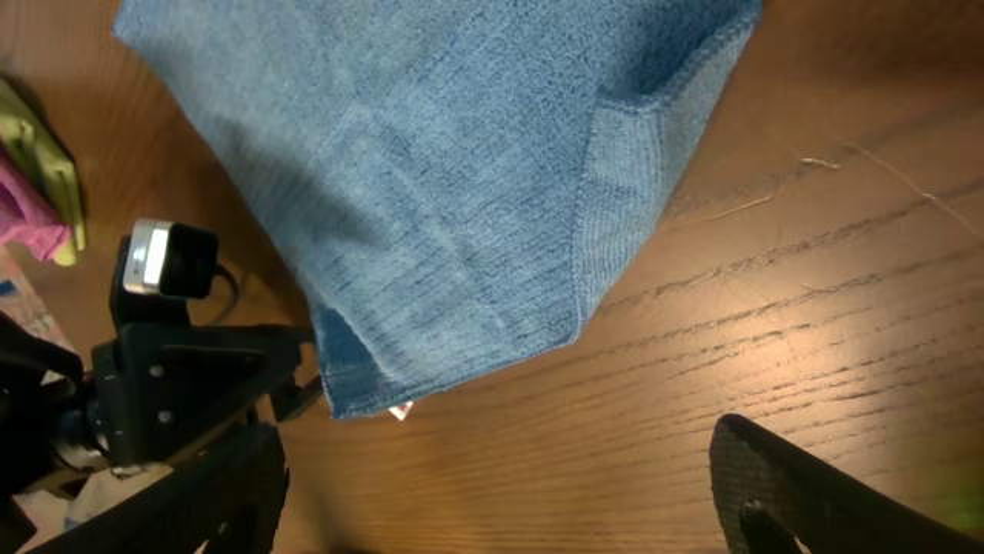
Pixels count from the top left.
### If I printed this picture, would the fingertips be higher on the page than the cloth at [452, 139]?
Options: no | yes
no

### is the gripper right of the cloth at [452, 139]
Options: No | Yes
Yes

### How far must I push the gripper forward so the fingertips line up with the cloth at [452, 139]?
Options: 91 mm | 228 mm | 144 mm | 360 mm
144 mm

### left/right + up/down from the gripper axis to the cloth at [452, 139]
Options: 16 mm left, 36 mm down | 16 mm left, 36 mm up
16 mm left, 36 mm up

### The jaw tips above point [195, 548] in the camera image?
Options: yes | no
yes

